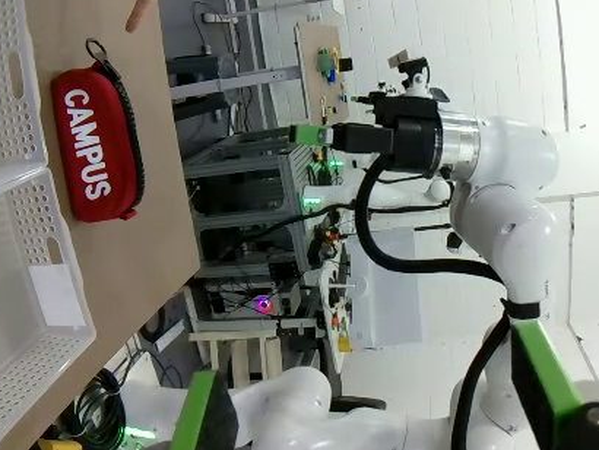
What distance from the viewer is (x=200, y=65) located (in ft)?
8.487

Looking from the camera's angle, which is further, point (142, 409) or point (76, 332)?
point (142, 409)

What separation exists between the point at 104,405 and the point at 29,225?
1.478 ft

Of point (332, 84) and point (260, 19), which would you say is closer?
point (332, 84)

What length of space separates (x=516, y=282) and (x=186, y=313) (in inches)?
98.38

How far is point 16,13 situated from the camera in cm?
48.8

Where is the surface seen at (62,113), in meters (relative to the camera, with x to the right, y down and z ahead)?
(-0.322, -0.146, 0.656)

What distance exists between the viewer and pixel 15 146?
536 millimetres

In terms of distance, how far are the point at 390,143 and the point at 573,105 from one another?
3902 mm

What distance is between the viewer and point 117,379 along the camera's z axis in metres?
0.941

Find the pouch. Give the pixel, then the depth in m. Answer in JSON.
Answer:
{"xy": [97, 145], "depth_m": 0.681}

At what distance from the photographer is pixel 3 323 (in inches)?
21.28

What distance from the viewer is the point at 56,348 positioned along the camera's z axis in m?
0.574

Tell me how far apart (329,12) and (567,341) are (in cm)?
341.9

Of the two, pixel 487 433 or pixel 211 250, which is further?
pixel 211 250

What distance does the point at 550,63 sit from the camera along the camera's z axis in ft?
12.204

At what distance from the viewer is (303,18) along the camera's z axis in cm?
413.4

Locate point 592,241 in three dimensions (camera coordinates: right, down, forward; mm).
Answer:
(2511, 163, 4087)
